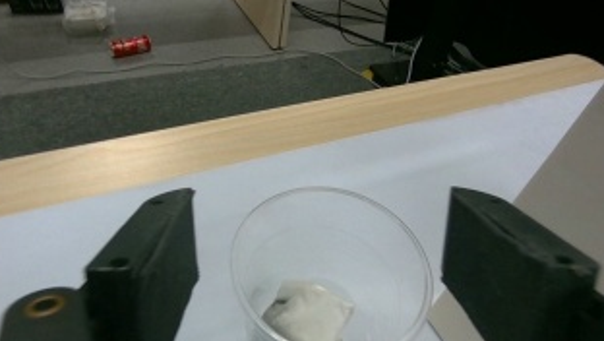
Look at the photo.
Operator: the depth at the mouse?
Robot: There isn't a mouse in this view.
Operator: Camera-to-small white packet range?
Robot: 18.7 cm
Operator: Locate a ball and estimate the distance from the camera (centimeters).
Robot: I can't answer that: there isn't a ball in the photo.
